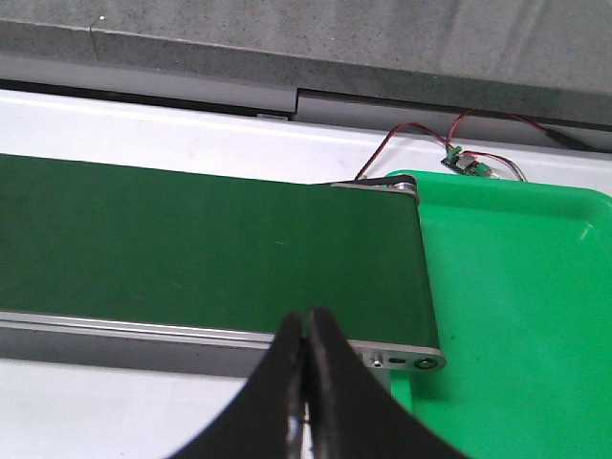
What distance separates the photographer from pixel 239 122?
1.862 feet

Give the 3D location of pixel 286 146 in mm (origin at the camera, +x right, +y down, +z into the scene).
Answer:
(-19, -83, 546)

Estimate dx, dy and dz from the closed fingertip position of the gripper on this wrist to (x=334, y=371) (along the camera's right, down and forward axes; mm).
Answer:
(3, -5, -33)

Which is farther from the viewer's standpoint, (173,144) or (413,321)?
(173,144)

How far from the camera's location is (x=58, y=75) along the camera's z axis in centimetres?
55.0

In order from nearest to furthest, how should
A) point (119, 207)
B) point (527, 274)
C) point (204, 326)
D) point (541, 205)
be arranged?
point (204, 326), point (119, 207), point (527, 274), point (541, 205)

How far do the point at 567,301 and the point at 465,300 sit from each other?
0.096 m

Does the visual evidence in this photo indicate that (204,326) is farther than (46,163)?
No

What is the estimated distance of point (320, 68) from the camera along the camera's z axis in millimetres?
512

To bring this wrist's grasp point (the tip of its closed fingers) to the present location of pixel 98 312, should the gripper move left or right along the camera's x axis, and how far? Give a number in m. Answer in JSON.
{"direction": "left", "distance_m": 0.136}

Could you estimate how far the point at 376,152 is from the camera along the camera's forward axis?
539mm

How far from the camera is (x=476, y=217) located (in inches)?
19.47

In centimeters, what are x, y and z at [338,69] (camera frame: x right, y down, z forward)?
(3.9, -16.1, 51.1)

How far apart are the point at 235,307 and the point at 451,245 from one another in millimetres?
242

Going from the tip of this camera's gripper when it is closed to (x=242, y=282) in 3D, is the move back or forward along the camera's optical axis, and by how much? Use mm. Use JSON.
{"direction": "forward", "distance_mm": 220}

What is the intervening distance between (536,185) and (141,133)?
0.433 metres

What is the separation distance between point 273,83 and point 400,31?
0.564ft

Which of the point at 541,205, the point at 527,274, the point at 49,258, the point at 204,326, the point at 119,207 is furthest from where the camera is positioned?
the point at 541,205

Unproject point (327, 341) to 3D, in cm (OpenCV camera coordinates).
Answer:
(0.5, 2.5, 9.4)

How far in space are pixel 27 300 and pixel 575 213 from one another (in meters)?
0.507

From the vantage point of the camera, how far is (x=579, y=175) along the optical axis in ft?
1.845

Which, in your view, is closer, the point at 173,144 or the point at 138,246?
the point at 138,246

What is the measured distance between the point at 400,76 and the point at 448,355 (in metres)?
0.296

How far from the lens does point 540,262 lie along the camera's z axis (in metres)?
0.461

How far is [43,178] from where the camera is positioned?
0.382m

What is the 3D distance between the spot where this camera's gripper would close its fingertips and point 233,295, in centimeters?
22.0

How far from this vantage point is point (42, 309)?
30.8 centimetres
